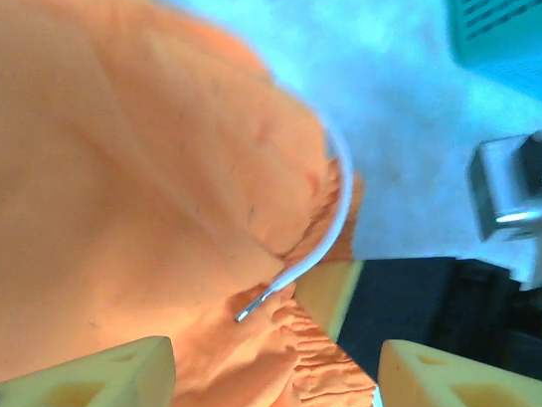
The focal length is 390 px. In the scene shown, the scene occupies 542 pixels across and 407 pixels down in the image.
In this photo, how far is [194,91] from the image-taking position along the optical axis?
0.590 ft

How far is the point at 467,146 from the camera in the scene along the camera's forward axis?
13.56 inches

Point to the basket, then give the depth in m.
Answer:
(520,23), 0.285 m

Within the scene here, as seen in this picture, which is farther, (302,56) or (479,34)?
(479,34)

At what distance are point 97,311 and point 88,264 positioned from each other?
1.8cm

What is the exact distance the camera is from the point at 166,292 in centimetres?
15.7

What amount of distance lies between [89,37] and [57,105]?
32 millimetres

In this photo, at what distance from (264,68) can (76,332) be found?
0.146 m

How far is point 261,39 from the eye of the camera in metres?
0.209

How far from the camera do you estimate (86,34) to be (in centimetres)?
15.5

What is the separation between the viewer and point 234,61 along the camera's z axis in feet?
0.624

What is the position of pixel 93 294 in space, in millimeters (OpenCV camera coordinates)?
(-66, 34, 145)

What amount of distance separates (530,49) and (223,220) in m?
0.268

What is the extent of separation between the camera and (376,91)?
0.268 metres

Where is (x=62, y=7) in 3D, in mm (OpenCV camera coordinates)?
(-79, -75, 150)

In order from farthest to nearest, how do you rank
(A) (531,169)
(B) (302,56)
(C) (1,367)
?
1. (B) (302,56)
2. (A) (531,169)
3. (C) (1,367)

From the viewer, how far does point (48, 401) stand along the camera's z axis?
2.70 inches

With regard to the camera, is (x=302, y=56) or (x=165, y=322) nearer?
(x=165, y=322)
